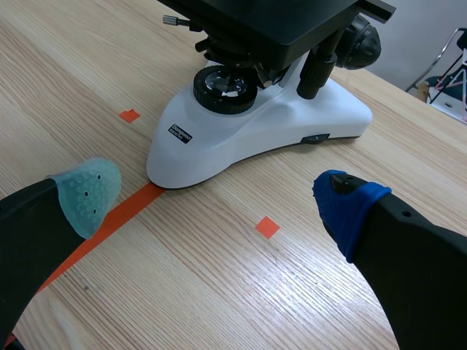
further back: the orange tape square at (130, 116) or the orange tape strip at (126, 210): the orange tape square
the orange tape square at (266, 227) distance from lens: 29.8 cm
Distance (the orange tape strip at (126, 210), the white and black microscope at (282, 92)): 20.9 cm
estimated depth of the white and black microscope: 32.2 cm
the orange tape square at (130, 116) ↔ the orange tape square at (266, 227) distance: 21.3 cm
